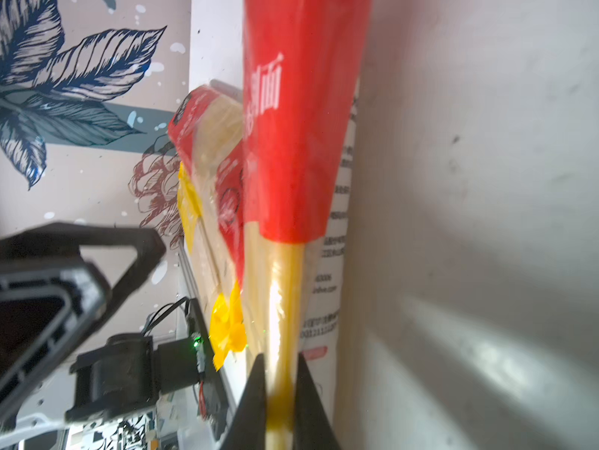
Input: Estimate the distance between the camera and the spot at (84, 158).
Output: 46.1 centimetres
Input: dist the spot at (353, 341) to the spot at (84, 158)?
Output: 58.7 centimetres
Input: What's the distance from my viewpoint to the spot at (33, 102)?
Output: 39.8 centimetres
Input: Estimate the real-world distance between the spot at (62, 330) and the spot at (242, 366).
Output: 19.7 centimetres
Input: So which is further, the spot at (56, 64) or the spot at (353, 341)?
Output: the spot at (56, 64)
